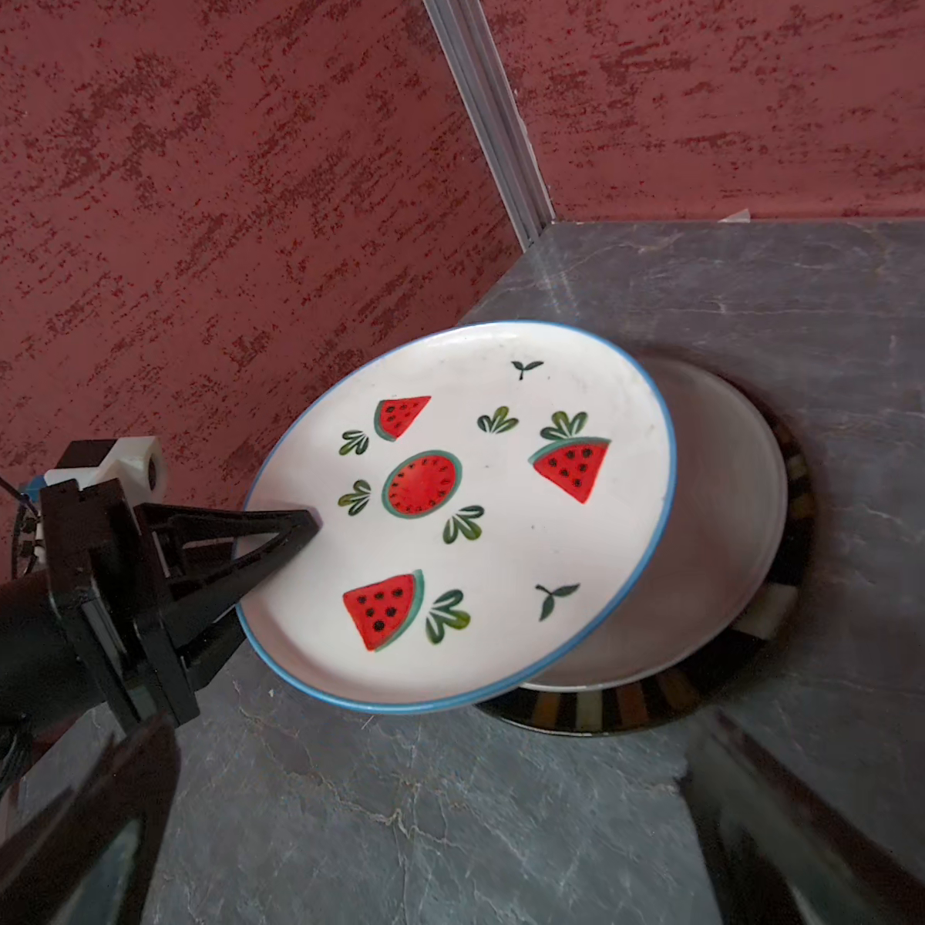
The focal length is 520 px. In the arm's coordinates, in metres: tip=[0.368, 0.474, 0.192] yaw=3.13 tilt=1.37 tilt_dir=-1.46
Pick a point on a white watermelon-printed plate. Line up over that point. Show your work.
White watermelon-printed plate: at (477, 514)
Going straight down, the gripper lands: below the picture
Offset right in the picture: about -0.014 m
Offset up in the picture: about 0.121 m
Picture right, in the arm's axes = (cos(yaw), sin(yaw)) = (cos(3.13), sin(3.13)) = (-1.000, 0.012)
Picture up, in the arm's axes = (-sin(yaw), cos(yaw)) = (-0.012, -1.000)
Move = offset right * picture right + offset up * picture up = -0.014 * (-1.000, 0.012) + 0.121 * (-0.012, -1.000) = (0.013, -0.121) m
Target = tip + move = (0.368, 0.474) + (0.013, -0.121) = (0.381, 0.353) m
Length of the move = sqrt(0.013^2 + (-0.121)^2) = 0.122 m
Lined up before moving (within 0.02 m)? 0.122 >= 0.02, so no
